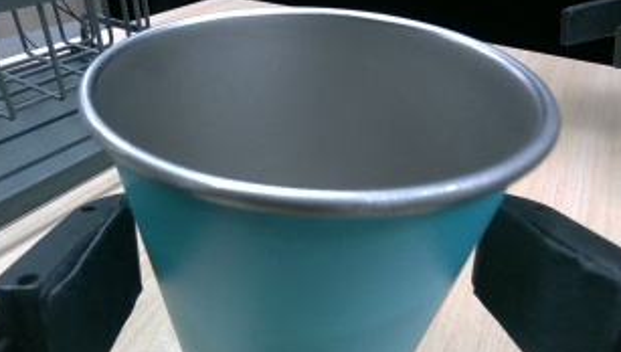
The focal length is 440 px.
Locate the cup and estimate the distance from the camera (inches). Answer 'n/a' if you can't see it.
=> (320,225), 1.9 inches
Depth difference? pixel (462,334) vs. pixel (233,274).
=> Around 4.5 inches.
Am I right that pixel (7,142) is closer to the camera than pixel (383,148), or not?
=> No.
